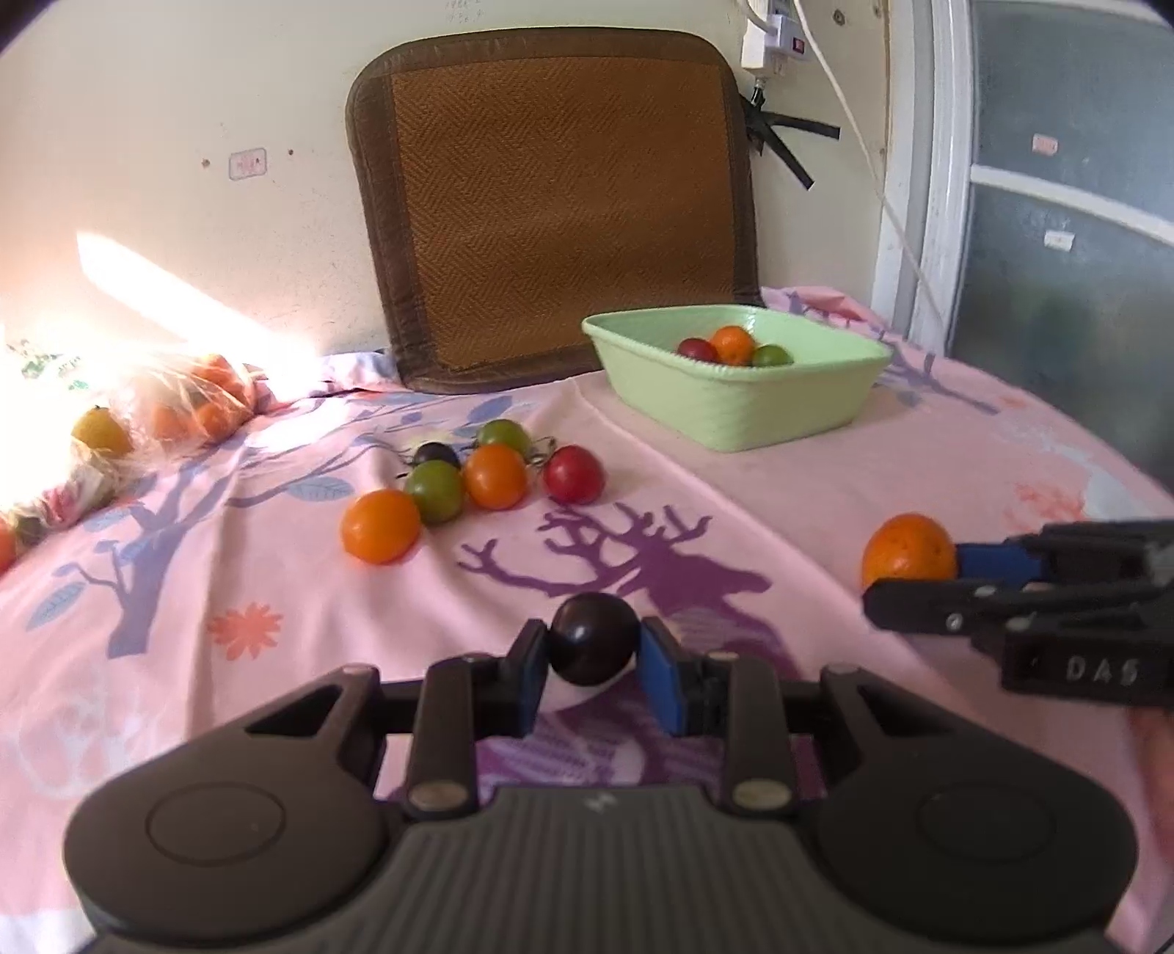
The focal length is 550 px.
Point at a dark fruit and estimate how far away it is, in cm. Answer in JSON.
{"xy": [595, 650], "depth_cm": 13.9}
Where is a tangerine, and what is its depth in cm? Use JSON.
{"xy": [909, 551], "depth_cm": 17.5}
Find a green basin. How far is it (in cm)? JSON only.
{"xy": [742, 408], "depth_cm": 28.3}
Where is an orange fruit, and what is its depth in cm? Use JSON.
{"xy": [380, 525], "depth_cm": 20.9}
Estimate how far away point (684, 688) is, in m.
0.107
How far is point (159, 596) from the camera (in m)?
0.185
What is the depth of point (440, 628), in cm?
18.5
